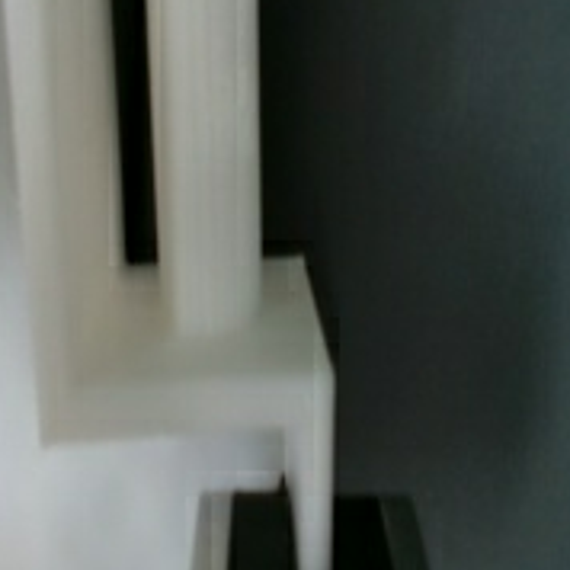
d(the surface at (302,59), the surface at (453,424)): 5 centimetres
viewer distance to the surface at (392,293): 9 centimetres
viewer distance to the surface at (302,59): 8 centimetres
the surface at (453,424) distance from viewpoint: 10 centimetres
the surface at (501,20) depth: 9 centimetres
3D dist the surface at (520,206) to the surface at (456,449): 3 centimetres
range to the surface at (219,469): 9 centimetres
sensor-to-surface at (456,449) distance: 10 centimetres
